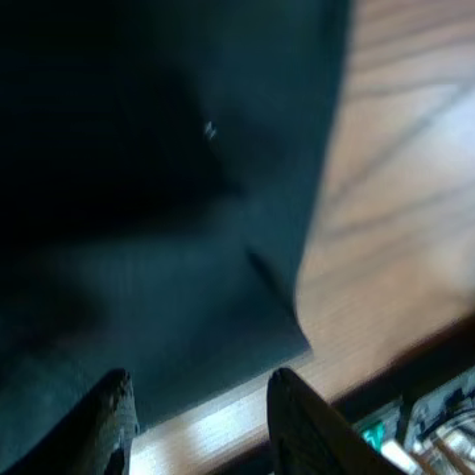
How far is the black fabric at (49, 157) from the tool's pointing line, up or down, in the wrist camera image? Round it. up: 4 cm
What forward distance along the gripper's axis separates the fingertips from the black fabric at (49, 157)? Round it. about 5 cm
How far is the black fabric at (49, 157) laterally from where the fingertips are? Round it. left: 4 cm
